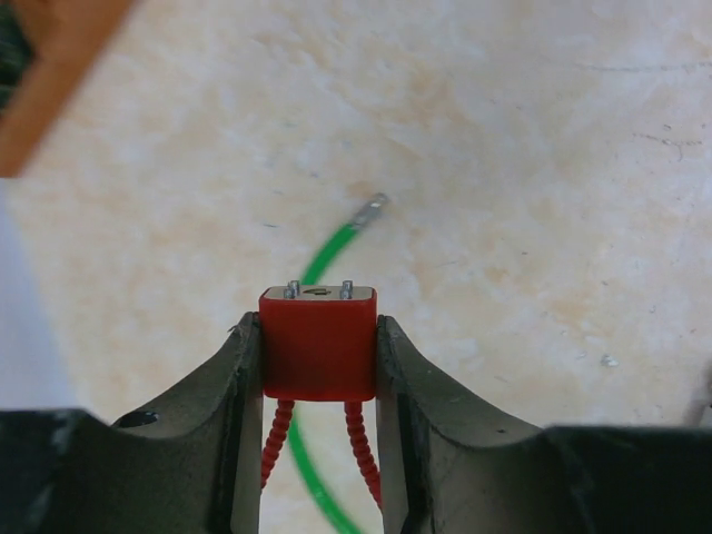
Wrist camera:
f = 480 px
- Need to know the nearer one: the spot at (658, 295) or the spot at (423, 404). Answer in a sentence.
- I'd say the spot at (423, 404).
- closer one? the spot at (696, 255) / the spot at (46, 196)
Answer in a sentence.
- I'd say the spot at (696, 255).
- Which is the closer of the two, the spot at (704, 94) or the spot at (95, 392)? Tell me briefly.
- The spot at (704, 94).
